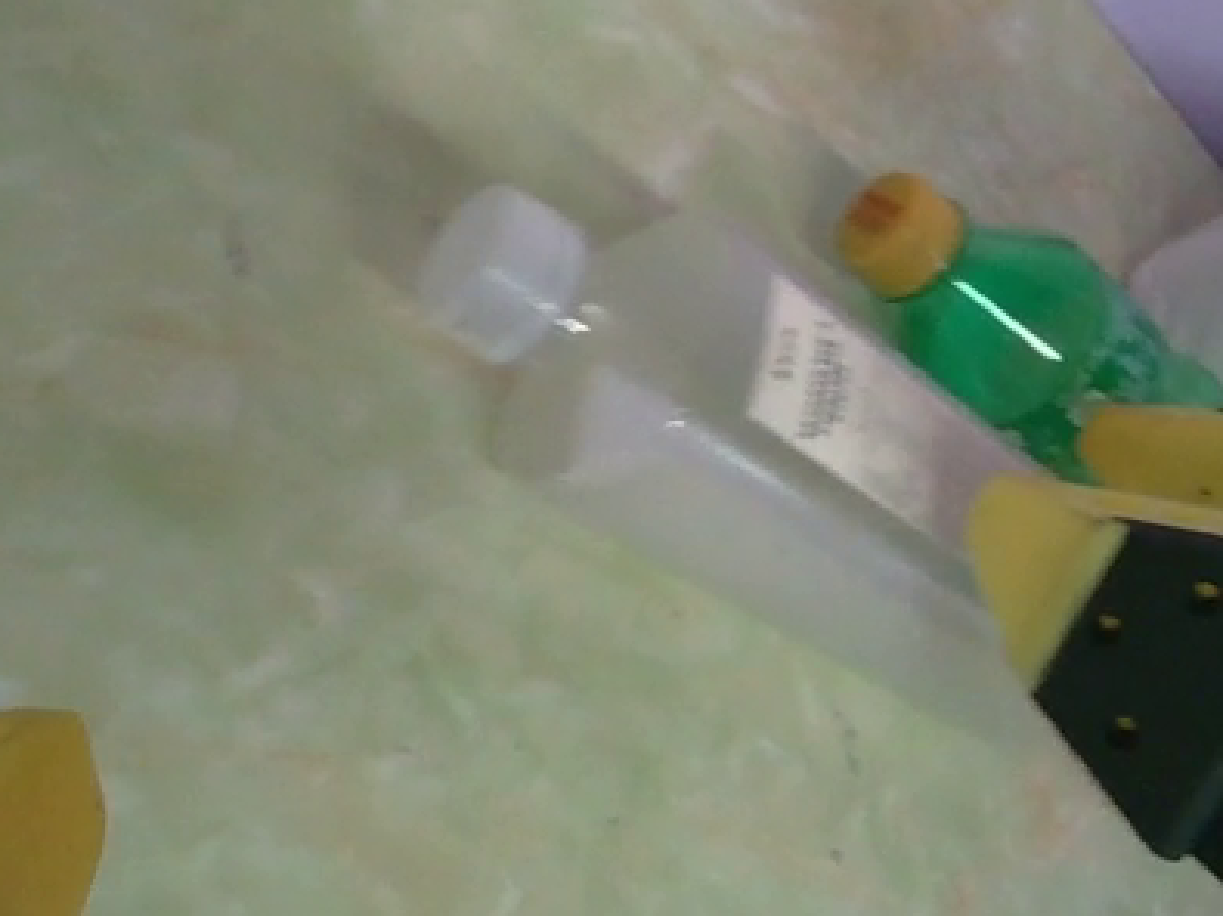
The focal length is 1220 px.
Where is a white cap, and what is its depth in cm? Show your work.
Position in the image: (509, 258)
Edge pixels: (456, 335), (550, 209)
Size in the image = sqrt((550 - 456)^2 + (335 - 209)^2) = 157 px
Actual size: about 2.9 cm
Depth = focal length * actual size / size in the image = 1220 * 2.9 / 157 = 22.5 cm
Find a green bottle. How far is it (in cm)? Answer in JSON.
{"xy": [1017, 323], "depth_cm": 32.0}
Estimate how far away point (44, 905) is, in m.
0.088
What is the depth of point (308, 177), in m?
0.240
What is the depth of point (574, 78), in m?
0.301
